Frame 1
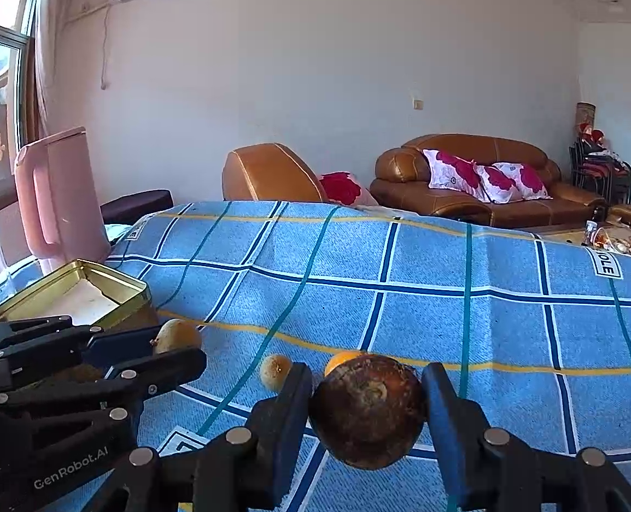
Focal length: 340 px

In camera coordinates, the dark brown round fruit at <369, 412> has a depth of 3.9 inches.
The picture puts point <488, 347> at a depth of 8.8 inches.
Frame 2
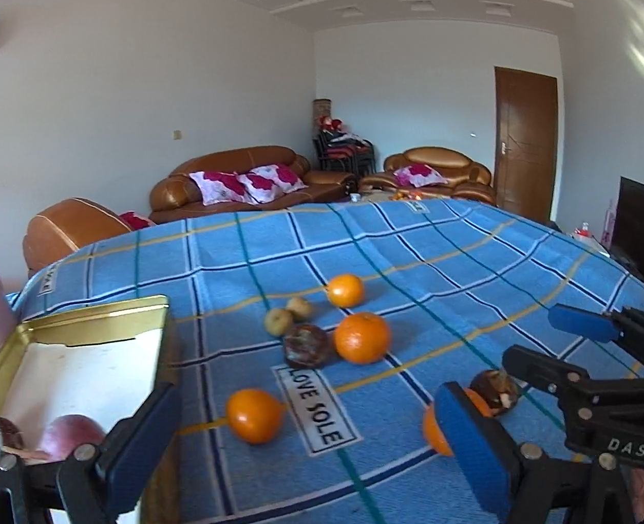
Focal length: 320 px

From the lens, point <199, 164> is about 104.7 inches away.
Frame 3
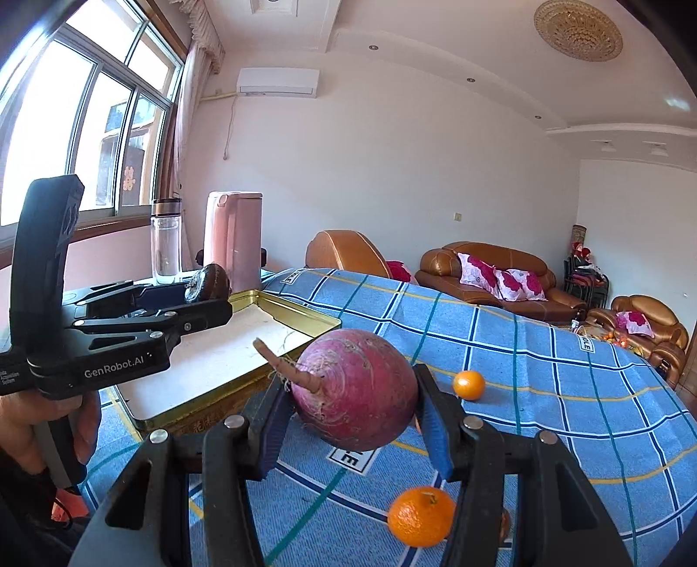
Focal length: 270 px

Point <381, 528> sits 5.4 inches from the camera.
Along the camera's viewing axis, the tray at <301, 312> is 16.1 inches out.
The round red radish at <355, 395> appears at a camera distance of 3.3 inches.
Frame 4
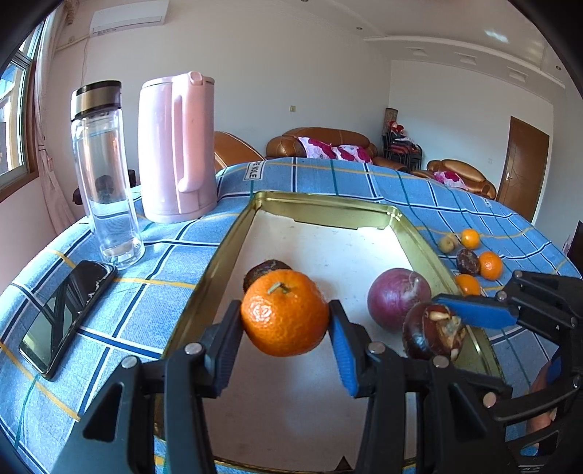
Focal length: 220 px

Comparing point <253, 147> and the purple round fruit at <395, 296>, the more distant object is point <253, 147>.
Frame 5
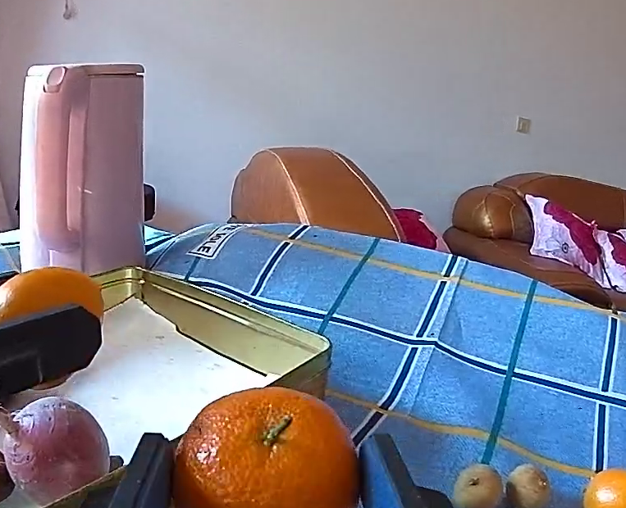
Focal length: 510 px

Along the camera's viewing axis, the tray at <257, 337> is 13.1 inches out.
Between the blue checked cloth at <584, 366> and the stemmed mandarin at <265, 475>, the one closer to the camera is the stemmed mandarin.
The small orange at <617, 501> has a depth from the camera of 8.1 inches.
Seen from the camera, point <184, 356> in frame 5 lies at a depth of 13.5 inches.
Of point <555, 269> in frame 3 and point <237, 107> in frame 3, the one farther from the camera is point <555, 269> in frame 3.
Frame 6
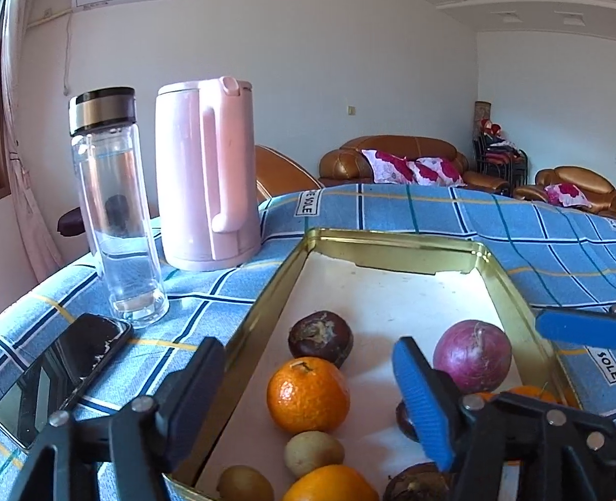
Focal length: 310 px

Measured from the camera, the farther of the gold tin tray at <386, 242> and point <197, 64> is point <197, 64>.
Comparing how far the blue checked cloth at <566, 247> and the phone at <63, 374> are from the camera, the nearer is the phone.
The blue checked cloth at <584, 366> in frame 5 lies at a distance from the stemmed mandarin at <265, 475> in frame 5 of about 12.8 inches.
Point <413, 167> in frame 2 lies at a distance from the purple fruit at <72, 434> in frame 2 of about 147.1 inches.
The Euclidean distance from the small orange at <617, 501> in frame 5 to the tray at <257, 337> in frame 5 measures 9.7 inches.
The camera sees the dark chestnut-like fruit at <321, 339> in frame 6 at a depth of 7.6 inches.
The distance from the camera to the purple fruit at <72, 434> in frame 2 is 4.5 inches.
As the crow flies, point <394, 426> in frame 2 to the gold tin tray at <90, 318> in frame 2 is 11.8 inches.
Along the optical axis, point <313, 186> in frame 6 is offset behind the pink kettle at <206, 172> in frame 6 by 39.4 inches.
